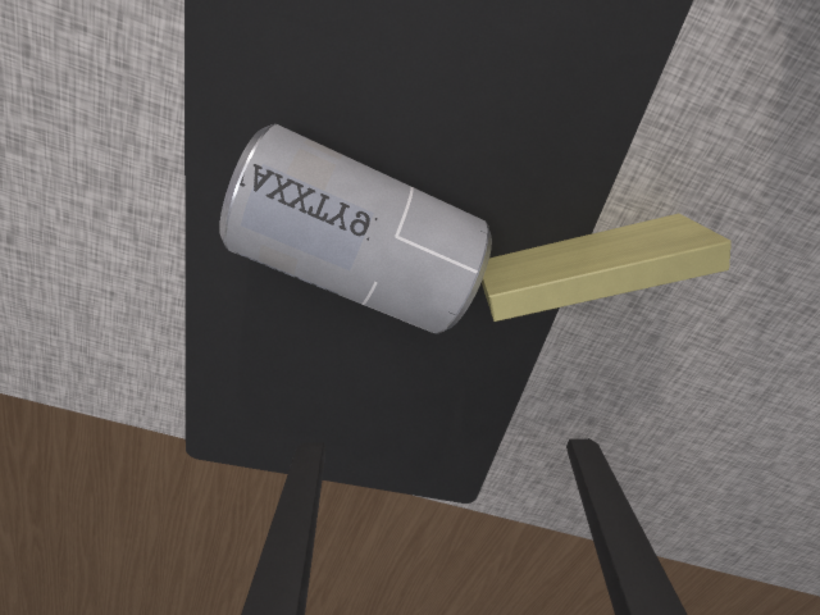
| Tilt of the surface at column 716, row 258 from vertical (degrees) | 90 |
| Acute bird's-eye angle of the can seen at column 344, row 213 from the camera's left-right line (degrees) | 25 |
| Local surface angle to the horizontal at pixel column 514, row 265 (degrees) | 90 |
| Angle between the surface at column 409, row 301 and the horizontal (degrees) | 19 |
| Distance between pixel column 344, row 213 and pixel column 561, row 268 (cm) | 11.8 |
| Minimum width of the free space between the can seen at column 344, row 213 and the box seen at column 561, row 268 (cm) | 1.1 |
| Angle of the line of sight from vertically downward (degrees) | 28 |
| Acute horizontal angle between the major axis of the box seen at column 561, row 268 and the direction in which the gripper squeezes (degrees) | 14 |
